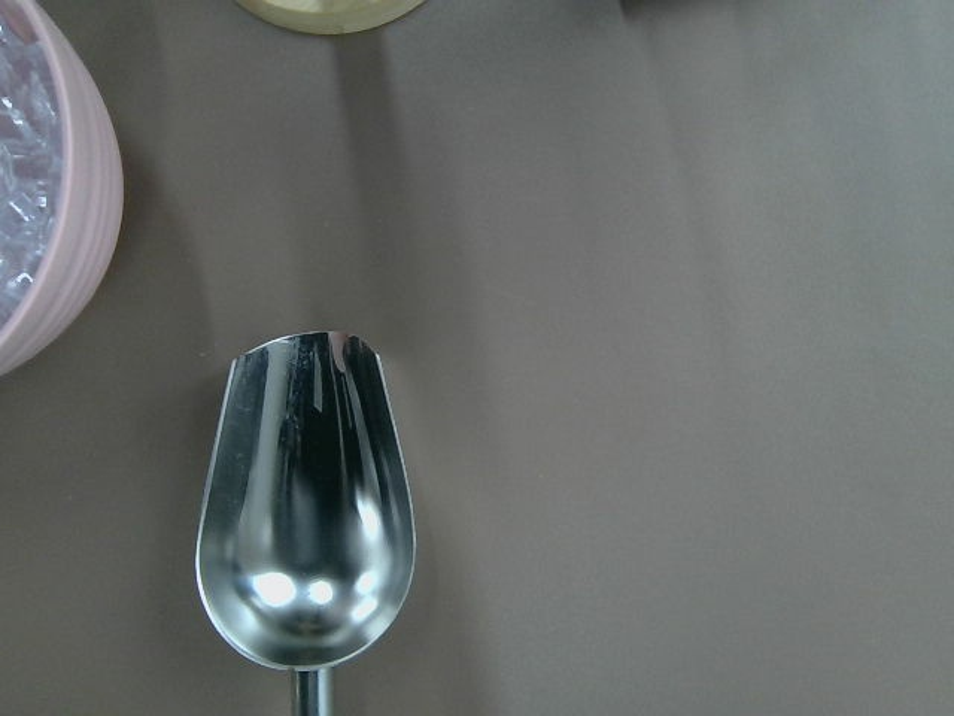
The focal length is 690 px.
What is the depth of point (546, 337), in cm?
33.5
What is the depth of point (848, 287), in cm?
32.8
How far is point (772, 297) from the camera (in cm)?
33.0
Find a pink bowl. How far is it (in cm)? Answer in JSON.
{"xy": [81, 245], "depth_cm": 26.7}
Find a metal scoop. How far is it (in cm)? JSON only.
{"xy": [306, 530], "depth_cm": 30.8}
